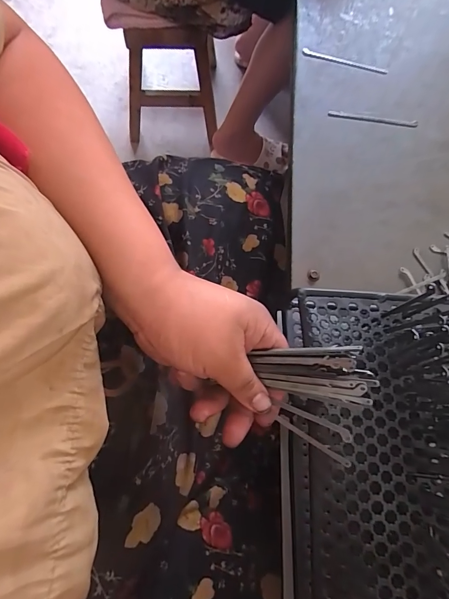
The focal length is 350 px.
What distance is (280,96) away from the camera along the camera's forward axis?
1011mm

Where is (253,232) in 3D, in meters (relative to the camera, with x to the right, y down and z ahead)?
(0.038, -0.092, 0.487)

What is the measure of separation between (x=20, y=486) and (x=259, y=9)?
0.847 m

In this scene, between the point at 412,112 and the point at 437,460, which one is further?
the point at 412,112

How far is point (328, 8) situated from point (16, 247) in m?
0.550

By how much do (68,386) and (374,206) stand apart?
1.234ft

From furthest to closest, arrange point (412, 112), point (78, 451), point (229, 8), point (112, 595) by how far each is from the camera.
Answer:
point (229, 8), point (412, 112), point (112, 595), point (78, 451)

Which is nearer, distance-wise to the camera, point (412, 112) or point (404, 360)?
point (404, 360)

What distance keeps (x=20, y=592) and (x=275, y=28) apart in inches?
35.49

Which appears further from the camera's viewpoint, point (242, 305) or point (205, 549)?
point (205, 549)

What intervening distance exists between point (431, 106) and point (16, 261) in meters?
0.519

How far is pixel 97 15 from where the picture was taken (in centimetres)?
106.9

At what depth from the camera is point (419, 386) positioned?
26.5cm

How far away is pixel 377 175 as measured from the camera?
1.376 feet

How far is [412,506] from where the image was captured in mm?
239

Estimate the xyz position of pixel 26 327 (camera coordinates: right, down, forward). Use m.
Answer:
(-0.092, 0.013, 0.156)

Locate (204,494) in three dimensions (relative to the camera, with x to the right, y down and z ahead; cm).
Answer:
(-2.5, 22.7, 39.8)

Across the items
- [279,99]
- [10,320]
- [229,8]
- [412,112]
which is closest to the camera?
[10,320]

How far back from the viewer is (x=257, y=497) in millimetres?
429

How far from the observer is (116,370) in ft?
0.867

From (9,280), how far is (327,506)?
0.234 m

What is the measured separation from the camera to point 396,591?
0.221m

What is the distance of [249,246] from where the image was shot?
48.1cm
